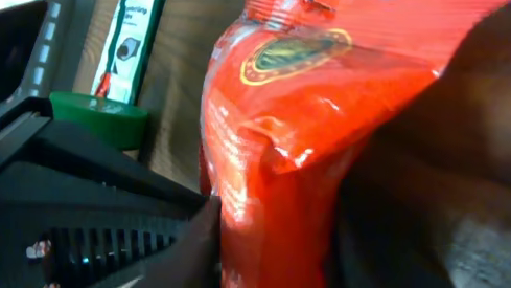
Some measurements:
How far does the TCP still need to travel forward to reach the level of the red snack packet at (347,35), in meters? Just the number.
0.018
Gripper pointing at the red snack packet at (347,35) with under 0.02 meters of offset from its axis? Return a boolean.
False
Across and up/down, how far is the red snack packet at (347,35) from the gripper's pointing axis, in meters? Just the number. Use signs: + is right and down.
0.021, -0.049
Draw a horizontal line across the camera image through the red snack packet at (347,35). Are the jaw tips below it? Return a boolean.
True
